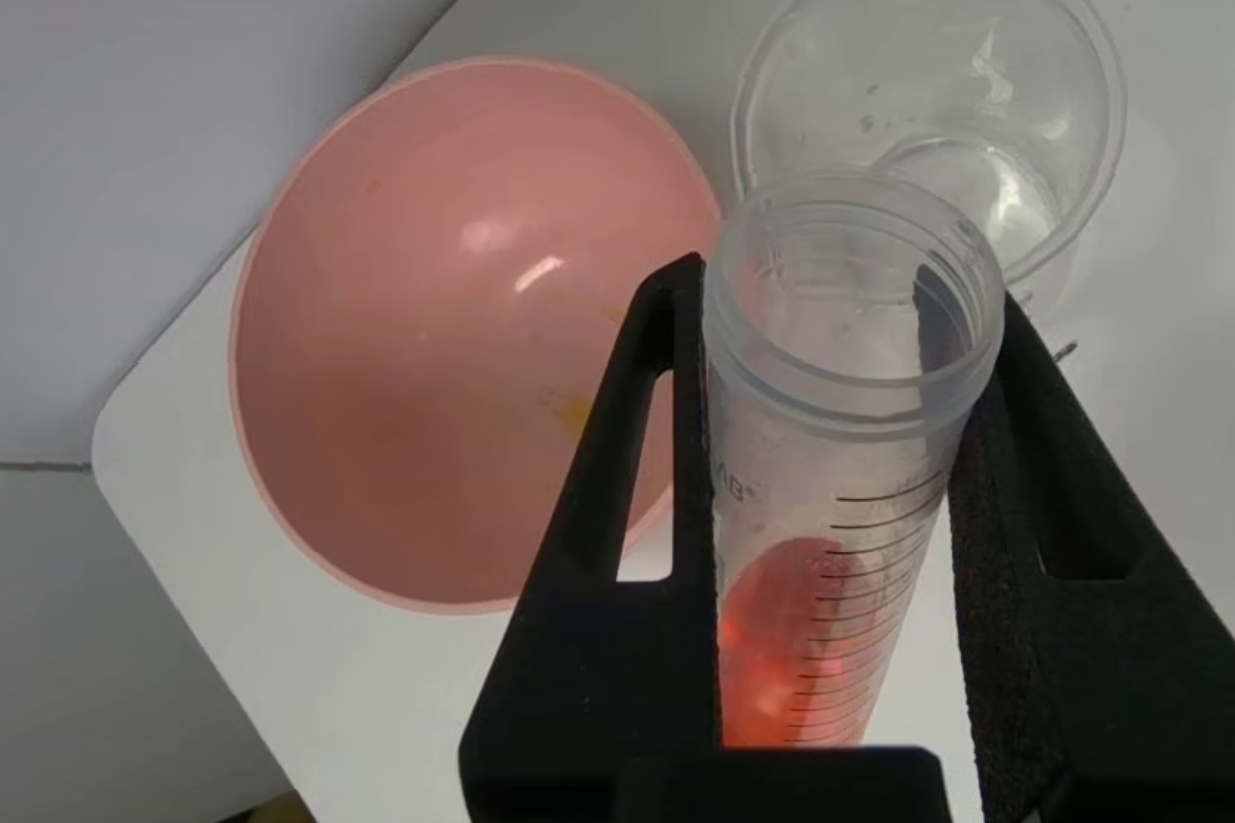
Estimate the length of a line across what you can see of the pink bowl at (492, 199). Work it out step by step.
Real size: about 14.7 cm
Edge pixels: (310, 553), (577, 70)
Size in pixels = sqrt((577 - 310)^2 + (553 - 70)^2) = 552 px
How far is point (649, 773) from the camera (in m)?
0.060
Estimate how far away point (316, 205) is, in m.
0.282
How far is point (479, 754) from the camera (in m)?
0.065
